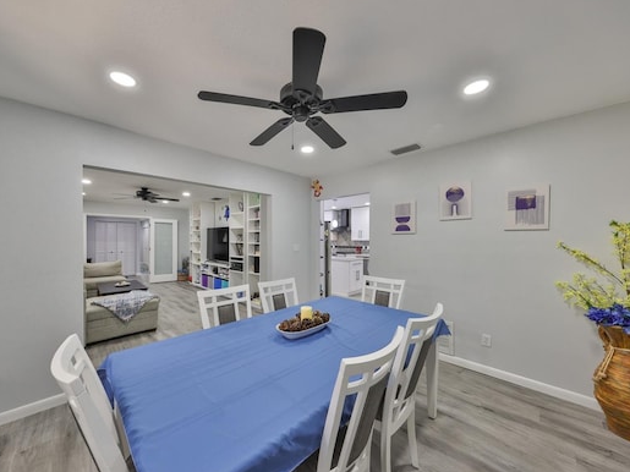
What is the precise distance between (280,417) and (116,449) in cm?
55

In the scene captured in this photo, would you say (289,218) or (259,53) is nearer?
(259,53)

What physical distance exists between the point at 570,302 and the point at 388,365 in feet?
7.96

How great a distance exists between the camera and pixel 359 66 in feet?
5.52

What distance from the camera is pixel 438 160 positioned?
328 cm

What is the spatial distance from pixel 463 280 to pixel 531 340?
76cm

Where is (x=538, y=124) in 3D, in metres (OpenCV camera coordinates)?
(2.10, -1.07, 2.69)

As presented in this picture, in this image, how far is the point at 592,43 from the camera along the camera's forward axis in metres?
1.64

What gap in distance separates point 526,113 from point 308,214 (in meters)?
3.03

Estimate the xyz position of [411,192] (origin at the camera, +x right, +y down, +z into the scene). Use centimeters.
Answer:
(122, -56, 350)

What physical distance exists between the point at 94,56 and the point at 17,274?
1809 mm

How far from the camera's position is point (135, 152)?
2.48 metres

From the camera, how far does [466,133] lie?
9.49 ft

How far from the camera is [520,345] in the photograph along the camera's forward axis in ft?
9.03

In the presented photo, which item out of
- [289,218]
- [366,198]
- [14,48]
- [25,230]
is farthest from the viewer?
[366,198]

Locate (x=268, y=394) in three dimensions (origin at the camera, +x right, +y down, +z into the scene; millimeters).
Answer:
(-213, 686, 1076)

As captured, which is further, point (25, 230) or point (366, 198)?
point (366, 198)

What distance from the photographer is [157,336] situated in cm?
350

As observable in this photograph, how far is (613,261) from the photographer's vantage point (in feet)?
7.89

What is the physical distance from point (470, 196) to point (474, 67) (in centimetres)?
159

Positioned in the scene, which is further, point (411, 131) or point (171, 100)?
point (411, 131)

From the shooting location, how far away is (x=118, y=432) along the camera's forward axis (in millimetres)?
1118

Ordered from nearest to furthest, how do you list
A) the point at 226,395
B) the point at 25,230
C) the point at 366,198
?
the point at 226,395
the point at 25,230
the point at 366,198
